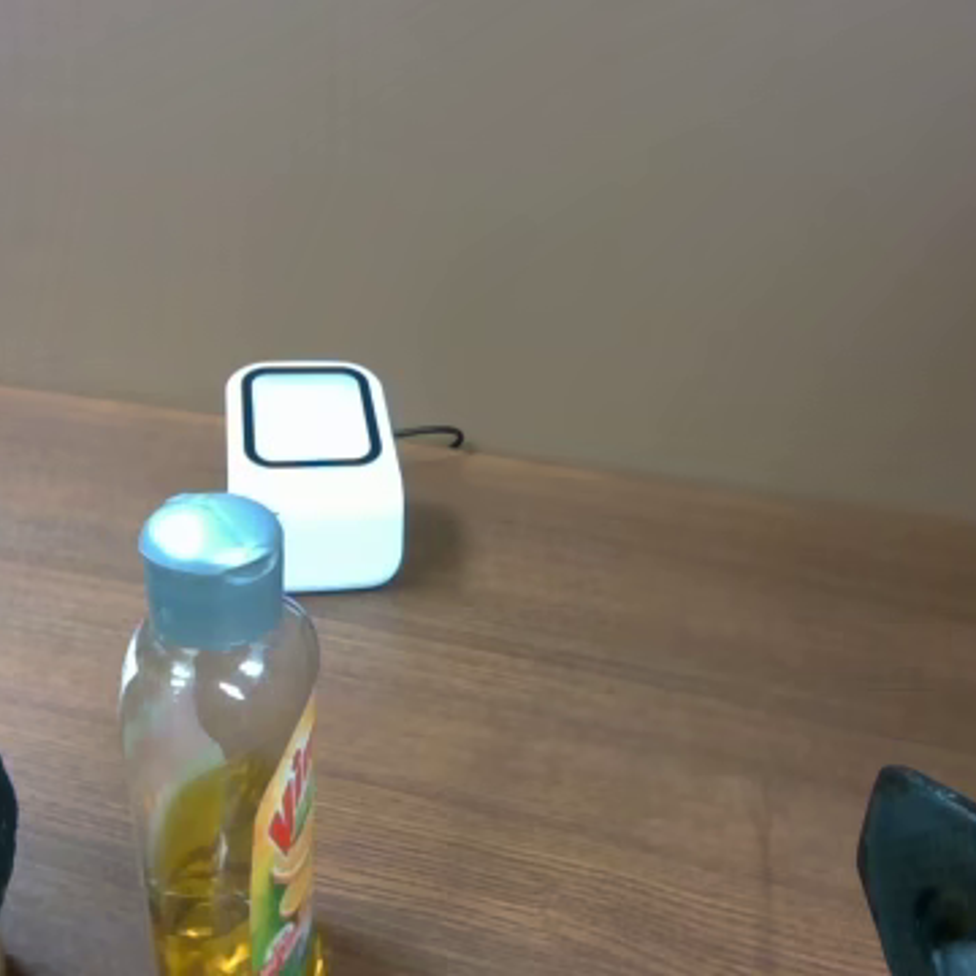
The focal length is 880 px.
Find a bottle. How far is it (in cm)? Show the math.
Location: (220, 668)
Edges: (123, 736), (310, 733)
Apparent span = √((310 − 123)² + (736 − 733)²) = 187 px
True span ≈ 4.3 cm
Distance = focal length × true span / apparent span = 880 × 4.3 / 187 = 20.2 cm
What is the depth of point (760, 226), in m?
0.54
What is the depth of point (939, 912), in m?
0.08
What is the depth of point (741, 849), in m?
0.33
